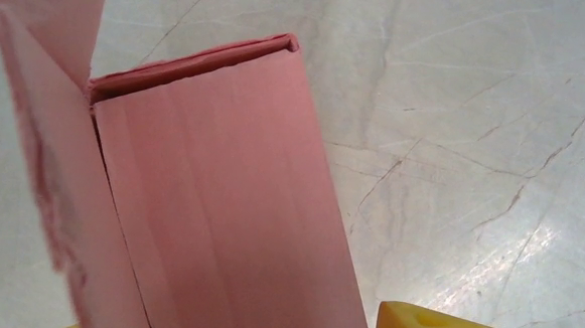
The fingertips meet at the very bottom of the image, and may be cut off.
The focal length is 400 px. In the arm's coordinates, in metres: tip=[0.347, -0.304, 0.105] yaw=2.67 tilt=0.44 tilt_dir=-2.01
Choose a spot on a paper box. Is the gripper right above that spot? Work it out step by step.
Paper box: pixel (180, 173)
Where the gripper would land: (271, 323)
Error right in the image: about -0.016 m
Error up in the image: about 0.036 m
Image right, in the arm's axes = (cos(yaw), sin(yaw)) = (cos(2.67), sin(2.67)) = (-0.891, 0.454)
Image up, in the arm's axes = (-sin(yaw), cos(yaw)) = (-0.454, -0.891)
Move = error right * image right + error up * image up = -0.016 * (-0.891, 0.454) + 0.036 * (-0.454, -0.891) = (-0.002, -0.039) m
New position = tip + move = (0.347, -0.304) + (-0.002, -0.039) = (0.345, -0.343) m
Length of the move = sqrt((-0.002)^2 + (-0.039)^2) = 0.039 m
Lined up (within 0.02 m)? 0.039 >= 0.02, so no
